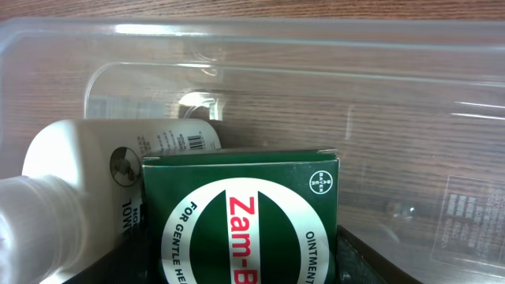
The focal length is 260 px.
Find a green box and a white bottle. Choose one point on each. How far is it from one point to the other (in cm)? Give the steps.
Green box: at (241, 203), depth: about 7.8 cm
White bottle: at (71, 206), depth: about 7.0 cm
Gap in the image plane: about 4.7 cm
Depth gap = 7.8 - 7.0 = 0.8 cm
Total distance = sqrt(gap in the image plane^2 + depth gap^2) = sqrt(4.7^2 + 0.8^2) = 4.8 cm
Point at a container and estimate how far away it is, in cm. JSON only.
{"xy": [383, 89], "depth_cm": 14.1}
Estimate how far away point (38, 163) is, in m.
0.07
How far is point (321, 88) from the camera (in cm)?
14.9
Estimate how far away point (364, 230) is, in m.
0.15
